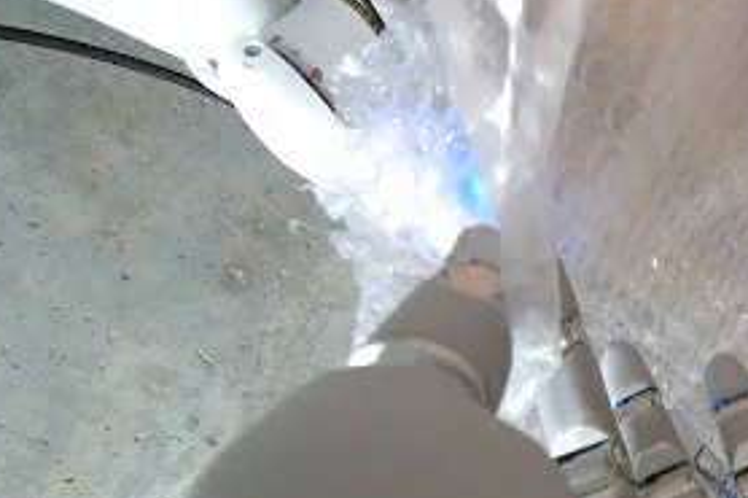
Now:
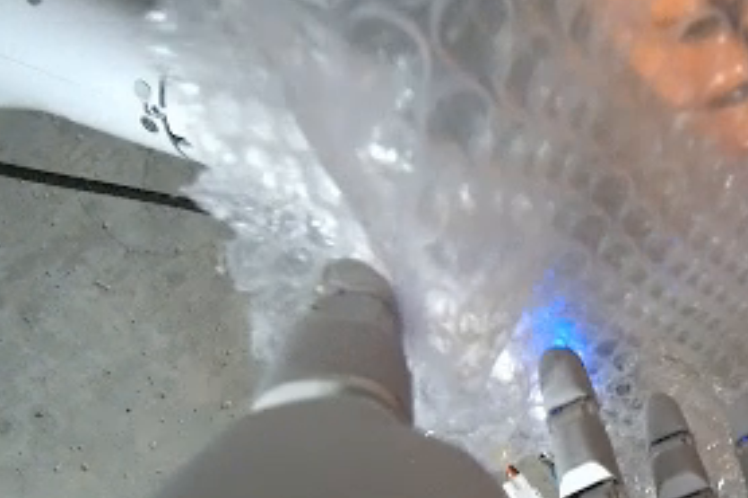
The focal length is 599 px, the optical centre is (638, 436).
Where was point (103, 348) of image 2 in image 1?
out of view
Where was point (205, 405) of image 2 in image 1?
[87, 232]
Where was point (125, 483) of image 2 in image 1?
[24, 323]
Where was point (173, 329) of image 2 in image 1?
[21, 147]
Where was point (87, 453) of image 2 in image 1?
out of view
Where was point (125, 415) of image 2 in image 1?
out of view
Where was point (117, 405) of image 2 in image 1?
out of view
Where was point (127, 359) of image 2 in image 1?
out of view
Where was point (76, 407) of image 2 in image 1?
out of view
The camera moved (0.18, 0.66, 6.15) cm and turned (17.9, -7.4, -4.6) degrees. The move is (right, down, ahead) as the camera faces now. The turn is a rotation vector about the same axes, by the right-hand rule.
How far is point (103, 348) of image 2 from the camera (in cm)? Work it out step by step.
Same point in image 1: out of view, so can't triangulate
Depth ≈ 62.5 cm
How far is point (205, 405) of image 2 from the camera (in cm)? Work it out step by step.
Same point in image 1: (87, 232)
Lens distortion: small, but non-square pixels can throw off triangulation
Depth ≈ 63.1 cm
